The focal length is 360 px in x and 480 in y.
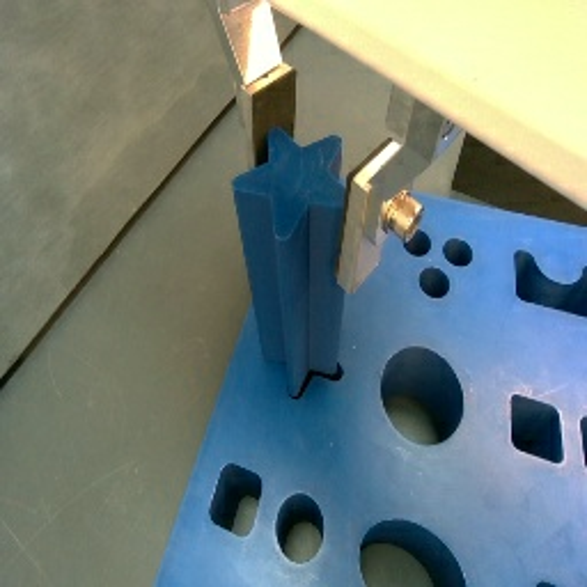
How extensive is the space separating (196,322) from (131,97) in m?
0.186

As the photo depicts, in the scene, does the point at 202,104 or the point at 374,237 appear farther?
the point at 202,104

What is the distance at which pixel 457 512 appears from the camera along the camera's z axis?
16.5cm

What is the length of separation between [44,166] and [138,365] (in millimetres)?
152

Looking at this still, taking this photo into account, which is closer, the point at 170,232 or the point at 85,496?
the point at 85,496

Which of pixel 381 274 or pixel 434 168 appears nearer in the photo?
pixel 381 274

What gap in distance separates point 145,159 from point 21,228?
11.5cm

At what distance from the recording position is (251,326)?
22.0 cm

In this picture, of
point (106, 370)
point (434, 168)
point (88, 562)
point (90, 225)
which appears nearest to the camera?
point (88, 562)

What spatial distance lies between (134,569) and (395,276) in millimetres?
207

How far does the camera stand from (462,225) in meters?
0.244

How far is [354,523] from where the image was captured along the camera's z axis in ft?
0.547

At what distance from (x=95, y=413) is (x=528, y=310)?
0.291 meters

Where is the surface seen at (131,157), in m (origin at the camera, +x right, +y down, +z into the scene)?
(-0.148, -0.100, 0.341)

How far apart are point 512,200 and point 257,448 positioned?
27.0 cm

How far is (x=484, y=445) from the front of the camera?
17.7 centimetres

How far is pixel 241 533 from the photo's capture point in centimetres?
21.2

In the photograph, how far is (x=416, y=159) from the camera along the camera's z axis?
101 mm

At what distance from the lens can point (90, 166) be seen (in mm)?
318

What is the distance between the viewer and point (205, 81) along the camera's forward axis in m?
0.394

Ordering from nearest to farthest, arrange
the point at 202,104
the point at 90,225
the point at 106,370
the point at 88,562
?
the point at 88,562 → the point at 106,370 → the point at 90,225 → the point at 202,104

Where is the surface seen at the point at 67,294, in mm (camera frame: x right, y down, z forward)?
(-186, -1, 302)

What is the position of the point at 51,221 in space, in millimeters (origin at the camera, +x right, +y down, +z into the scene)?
(-196, -47, 297)
